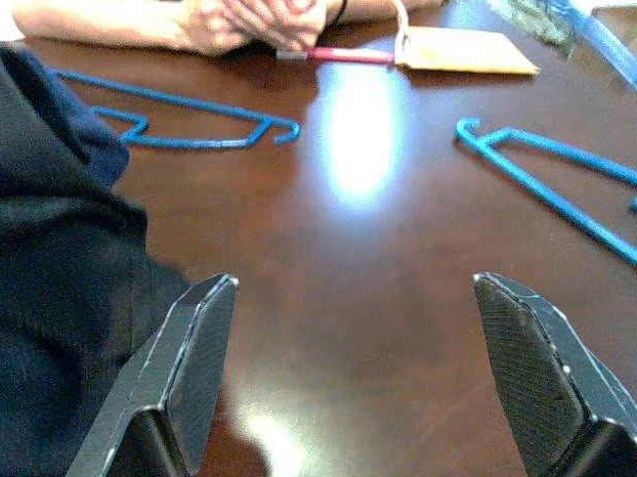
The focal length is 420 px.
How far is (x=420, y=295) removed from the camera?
0.239 meters

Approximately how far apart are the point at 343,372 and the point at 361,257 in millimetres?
79

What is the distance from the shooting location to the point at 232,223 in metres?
0.289

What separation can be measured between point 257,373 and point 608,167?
12.60 inches

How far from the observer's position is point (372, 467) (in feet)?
0.571

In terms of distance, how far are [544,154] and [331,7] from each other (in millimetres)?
299

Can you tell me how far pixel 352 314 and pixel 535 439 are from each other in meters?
0.153

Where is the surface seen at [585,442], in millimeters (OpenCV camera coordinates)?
(43, 33, 66)

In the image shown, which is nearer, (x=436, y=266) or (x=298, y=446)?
(x=298, y=446)

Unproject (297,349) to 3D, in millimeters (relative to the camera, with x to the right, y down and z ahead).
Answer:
(-11, 57, 214)

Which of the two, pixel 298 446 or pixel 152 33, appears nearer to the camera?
pixel 298 446

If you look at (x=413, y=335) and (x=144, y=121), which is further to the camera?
(x=144, y=121)

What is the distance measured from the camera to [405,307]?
233mm

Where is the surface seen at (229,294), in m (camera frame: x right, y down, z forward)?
(-0.022, 0.014, 0.102)

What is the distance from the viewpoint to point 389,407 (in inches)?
7.58

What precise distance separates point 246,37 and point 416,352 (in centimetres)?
40.9

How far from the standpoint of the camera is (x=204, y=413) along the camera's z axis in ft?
0.268

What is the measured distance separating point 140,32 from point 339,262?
0.446 meters

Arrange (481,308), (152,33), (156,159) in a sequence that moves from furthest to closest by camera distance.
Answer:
(152,33) > (156,159) > (481,308)

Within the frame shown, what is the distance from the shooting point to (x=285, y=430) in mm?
186

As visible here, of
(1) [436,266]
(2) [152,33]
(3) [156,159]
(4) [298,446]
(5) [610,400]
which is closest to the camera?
(5) [610,400]

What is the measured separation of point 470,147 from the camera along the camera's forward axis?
0.353 metres

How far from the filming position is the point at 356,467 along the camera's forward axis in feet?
0.571
